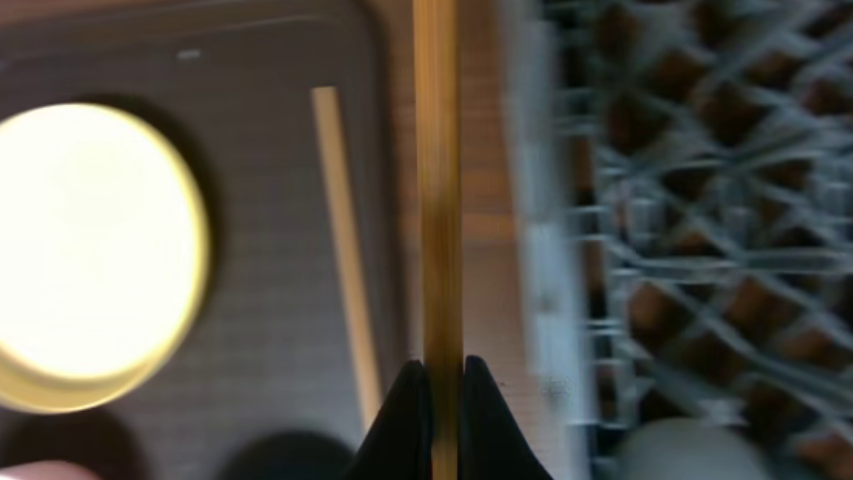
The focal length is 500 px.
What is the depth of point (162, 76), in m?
0.321
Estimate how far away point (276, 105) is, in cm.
31.1
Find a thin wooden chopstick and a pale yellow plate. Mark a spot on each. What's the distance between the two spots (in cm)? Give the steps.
Thin wooden chopstick: at (324, 93), depth ≈ 30.7 cm
Pale yellow plate: at (77, 239), depth ≈ 31.8 cm
Gap across the image ≈ 18.5 cm
Depth gap = 31.8 - 30.7 = 1.1 cm
Distance = √(gap across the image² + depth gap²) = √(18.5² + 1.1²) = 18.5 cm
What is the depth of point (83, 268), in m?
0.316
